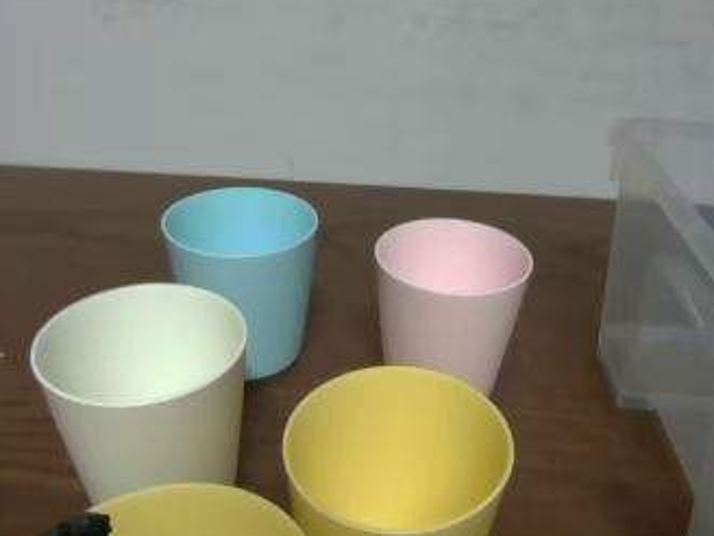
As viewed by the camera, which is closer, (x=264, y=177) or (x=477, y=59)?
(x=477, y=59)

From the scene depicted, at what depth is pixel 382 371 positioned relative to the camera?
0.259 metres

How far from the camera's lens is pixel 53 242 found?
509 millimetres

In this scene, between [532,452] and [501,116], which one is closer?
[532,452]

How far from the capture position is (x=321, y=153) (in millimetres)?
599

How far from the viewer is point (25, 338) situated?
41.2cm

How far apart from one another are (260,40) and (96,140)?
163 mm

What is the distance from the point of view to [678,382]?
0.313m

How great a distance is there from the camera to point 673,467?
0.326 m

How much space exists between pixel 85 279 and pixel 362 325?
180 mm

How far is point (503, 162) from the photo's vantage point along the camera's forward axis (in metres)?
0.591

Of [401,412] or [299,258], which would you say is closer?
[401,412]

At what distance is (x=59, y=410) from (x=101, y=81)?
399 mm

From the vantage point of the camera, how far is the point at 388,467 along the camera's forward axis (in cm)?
27.4

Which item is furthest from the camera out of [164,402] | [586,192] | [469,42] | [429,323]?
[586,192]

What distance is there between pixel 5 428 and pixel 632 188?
31.9 cm

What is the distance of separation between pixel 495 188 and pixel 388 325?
0.980ft

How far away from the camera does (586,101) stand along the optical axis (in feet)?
1.837

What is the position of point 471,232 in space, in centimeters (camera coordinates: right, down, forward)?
(5.9, -1.8, 35.8)

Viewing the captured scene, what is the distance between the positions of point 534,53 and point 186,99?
0.910 feet

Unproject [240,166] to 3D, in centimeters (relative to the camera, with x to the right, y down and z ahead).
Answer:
(-9.5, -8.4, 61.0)

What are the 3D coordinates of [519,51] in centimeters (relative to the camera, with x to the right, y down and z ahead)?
(12.7, -16.8, 54.5)

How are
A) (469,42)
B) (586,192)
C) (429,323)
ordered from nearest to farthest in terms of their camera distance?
1. (429,323)
2. (469,42)
3. (586,192)
